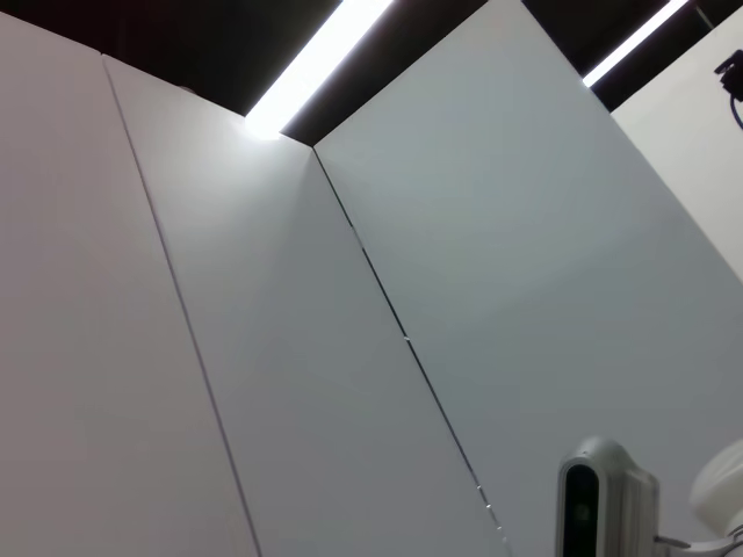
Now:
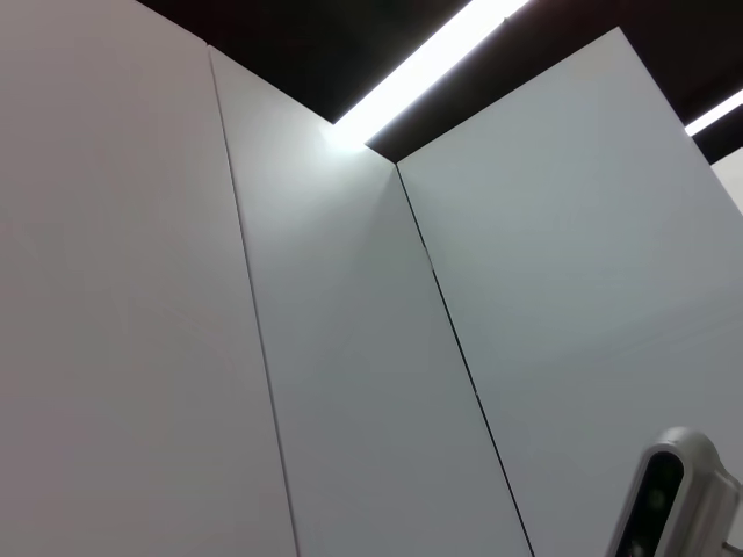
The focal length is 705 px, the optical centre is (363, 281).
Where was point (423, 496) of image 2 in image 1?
[375, 468]
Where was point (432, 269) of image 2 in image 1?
[361, 247]
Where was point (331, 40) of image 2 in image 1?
[236, 24]
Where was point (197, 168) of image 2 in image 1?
[106, 181]
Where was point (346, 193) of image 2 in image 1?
[265, 183]
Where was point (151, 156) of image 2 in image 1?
[55, 175]
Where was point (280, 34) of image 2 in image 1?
[182, 24]
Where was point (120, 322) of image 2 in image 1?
[45, 348]
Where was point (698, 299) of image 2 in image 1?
[610, 244]
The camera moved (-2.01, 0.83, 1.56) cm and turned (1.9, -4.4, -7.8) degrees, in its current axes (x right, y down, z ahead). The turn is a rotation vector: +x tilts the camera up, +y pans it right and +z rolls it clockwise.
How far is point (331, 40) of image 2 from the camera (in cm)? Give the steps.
In image 1: (236, 24)
Lens distortion: small
Without the rotation = (236, 24) rotated by (-1.9, 4.4, 7.8) degrees = (326, 41)
Shift in x = 326 − 331 = -5 px, too small to triangulate
Depth ≈ 297.9 cm
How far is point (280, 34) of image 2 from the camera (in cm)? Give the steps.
In image 1: (182, 24)
Lens distortion: small
Without the rotation = (182, 24) rotated by (-1.9, 4.4, 7.8) degrees = (274, 36)
Shift in x = 274 − 280 = -6 px, too small to triangulate
Depth ≈ 289.8 cm
